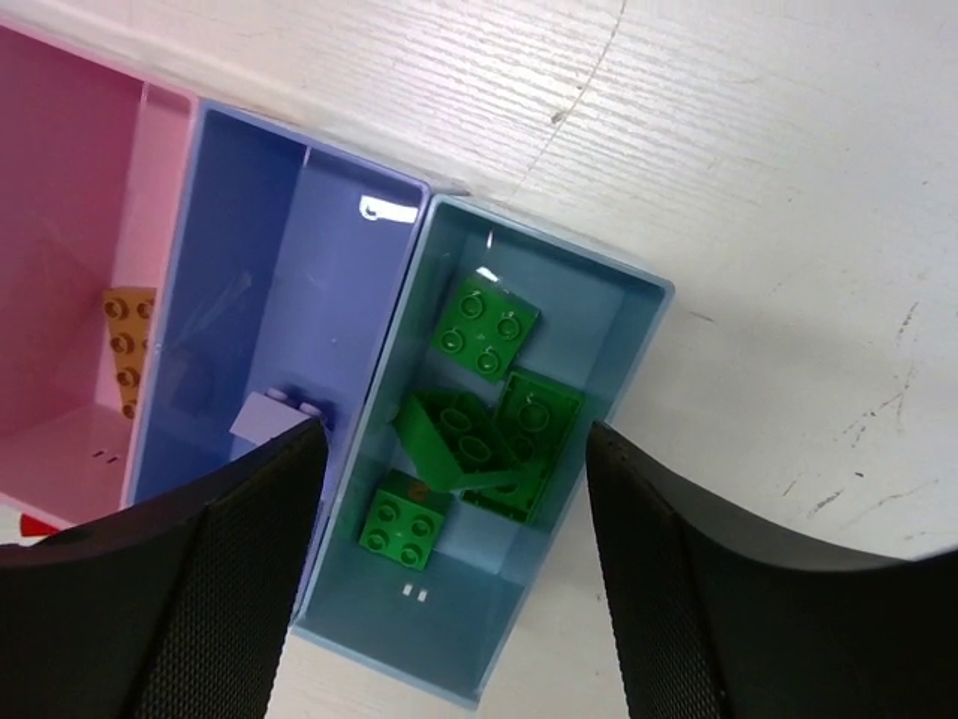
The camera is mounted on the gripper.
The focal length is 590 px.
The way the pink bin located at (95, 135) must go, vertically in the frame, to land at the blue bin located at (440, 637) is down.
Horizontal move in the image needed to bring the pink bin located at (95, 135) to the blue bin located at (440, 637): right.
